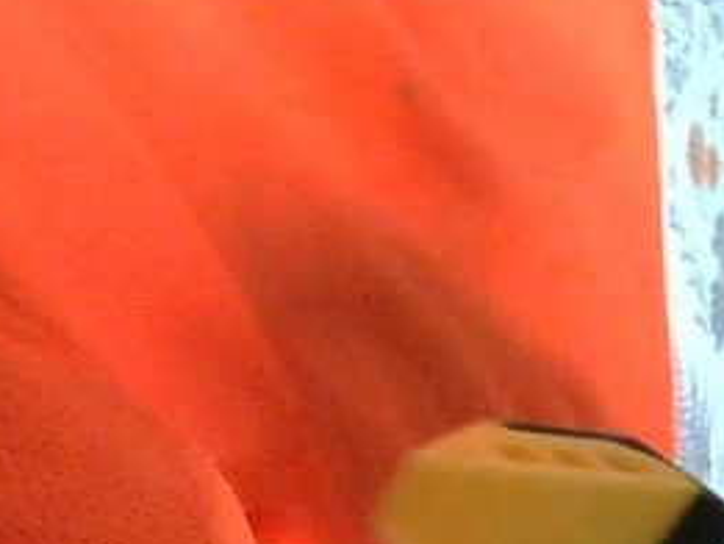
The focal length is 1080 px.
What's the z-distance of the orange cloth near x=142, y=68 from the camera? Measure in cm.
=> 22.0 cm.
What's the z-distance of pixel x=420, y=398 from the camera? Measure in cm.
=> 29.6 cm.
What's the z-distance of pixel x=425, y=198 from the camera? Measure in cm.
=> 30.7 cm.
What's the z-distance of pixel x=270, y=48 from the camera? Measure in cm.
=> 25.5 cm.
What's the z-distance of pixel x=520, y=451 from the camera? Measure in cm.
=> 21.1 cm.
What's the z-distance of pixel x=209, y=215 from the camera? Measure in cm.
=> 23.5 cm.
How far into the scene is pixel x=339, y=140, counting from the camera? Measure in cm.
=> 27.7 cm.
